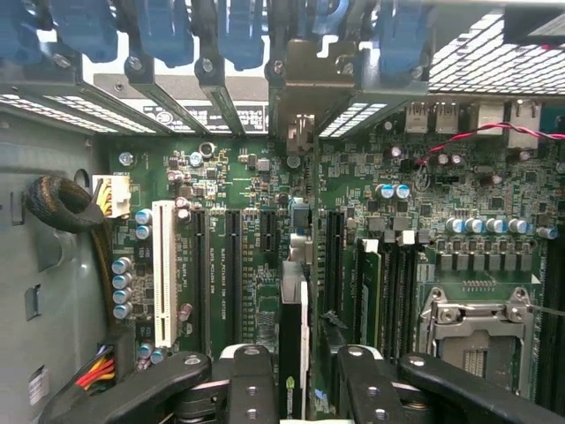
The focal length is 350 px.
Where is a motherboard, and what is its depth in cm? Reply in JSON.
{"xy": [417, 247], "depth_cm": 20.6}
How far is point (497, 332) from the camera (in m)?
0.219
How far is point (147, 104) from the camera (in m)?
0.137
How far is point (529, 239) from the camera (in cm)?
22.0
